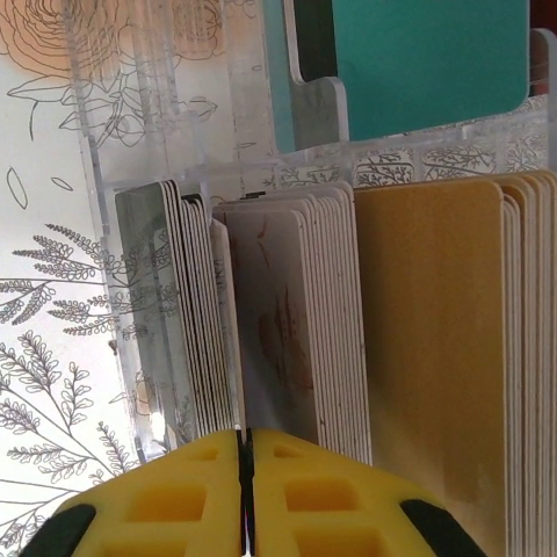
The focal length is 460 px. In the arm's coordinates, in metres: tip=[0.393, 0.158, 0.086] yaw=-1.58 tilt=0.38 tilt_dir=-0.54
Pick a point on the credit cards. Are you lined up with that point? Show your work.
Credit cards: at (283, 313)
Where the gripper would land: (203, 355)
Offset right in the picture: about 0.009 m
Offset up in the picture: about 0.028 m
Picture right, in the arm's axes = (cos(yaw), sin(yaw)) = (cos(-1.58), sin(-1.58)) = (-0.009, -1.000)
Picture up, in the arm's axes = (-sin(yaw), cos(yaw)) = (1.000, -0.009)
Move = offset right * picture right + offset up * picture up = 0.009 * (-0.009, -1.000) + 0.028 * (1.000, -0.009) = (0.028, -0.009) m
Goal = tip + move = (0.393, 0.158) + (0.028, -0.009) = (0.421, 0.149) m
Length of the move = sqrt(0.028^2 + (-0.009)^2) = 0.029 m
Lined up (within 0.02 m)? 0.029 >= 0.02, so no
